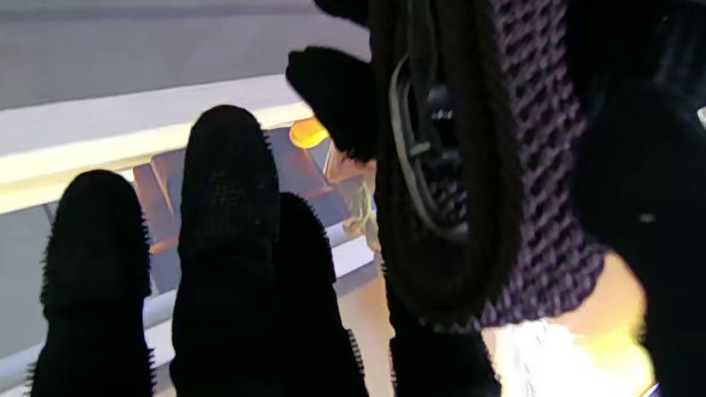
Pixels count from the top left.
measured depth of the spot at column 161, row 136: 16.7 inches.
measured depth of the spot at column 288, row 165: 19.6 inches.
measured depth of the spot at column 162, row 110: 17.0 inches.
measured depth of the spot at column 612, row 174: 3.0 inches.
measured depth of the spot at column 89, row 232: 3.9 inches.
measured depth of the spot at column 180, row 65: 18.0 inches.
